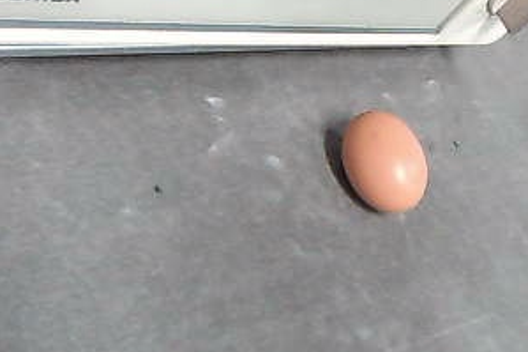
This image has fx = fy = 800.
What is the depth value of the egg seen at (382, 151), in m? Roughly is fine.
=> I'd say 0.43 m.
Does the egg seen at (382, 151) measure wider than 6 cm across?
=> No
